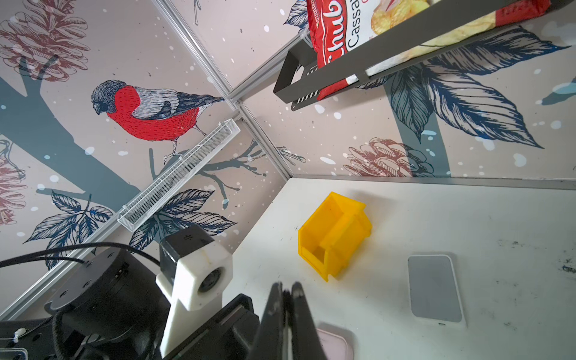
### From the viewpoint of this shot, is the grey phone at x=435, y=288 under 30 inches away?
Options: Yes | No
Yes

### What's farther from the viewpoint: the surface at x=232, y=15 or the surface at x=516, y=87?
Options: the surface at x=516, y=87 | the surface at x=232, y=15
the surface at x=232, y=15

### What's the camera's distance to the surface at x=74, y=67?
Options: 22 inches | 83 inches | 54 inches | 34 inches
22 inches

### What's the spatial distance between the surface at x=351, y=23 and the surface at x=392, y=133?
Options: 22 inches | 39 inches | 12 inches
12 inches

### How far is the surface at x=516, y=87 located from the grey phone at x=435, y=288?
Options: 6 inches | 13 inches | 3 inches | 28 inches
13 inches

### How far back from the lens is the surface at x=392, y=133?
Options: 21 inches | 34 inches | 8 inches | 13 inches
21 inches

